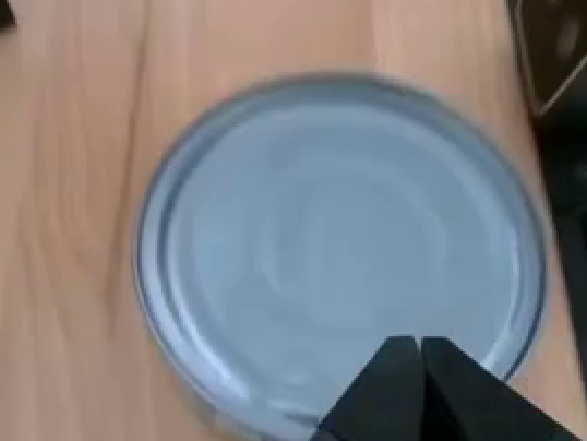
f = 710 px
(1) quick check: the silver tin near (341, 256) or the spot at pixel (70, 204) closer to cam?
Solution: The silver tin near (341, 256)
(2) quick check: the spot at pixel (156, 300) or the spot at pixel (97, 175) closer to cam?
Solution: The spot at pixel (156, 300)
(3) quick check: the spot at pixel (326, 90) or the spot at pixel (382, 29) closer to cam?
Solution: The spot at pixel (326, 90)
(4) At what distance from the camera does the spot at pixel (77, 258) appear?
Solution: 17.6 cm
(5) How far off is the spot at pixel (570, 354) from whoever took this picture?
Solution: 17.4 cm
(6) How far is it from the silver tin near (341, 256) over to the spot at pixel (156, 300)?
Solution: 3.9 cm
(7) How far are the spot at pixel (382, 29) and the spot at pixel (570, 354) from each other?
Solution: 11.2 cm
